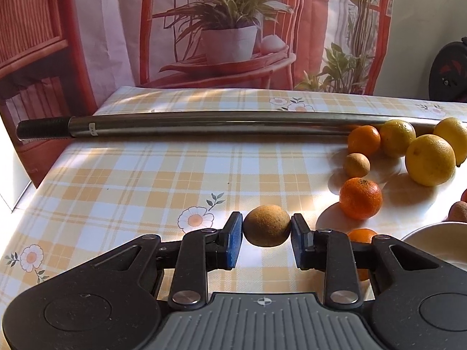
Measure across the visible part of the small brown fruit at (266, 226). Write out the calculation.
Actual size ≈ 2.3 cm
Edge pixels: (266, 205), (266, 247)
Size in the image = 247 - 205 = 42 px
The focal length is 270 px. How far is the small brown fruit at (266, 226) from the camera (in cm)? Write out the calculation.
Distance = focal length · actual size / size in the image = 270 · 2.3 / 42 = 14.8 cm
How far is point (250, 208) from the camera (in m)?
0.235
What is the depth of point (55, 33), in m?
0.321
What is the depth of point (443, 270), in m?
0.063
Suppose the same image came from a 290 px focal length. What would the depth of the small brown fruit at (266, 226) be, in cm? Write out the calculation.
Distance = focal length · actual size / size in the image = 290 · 2.3 / 42 = 15.9 cm
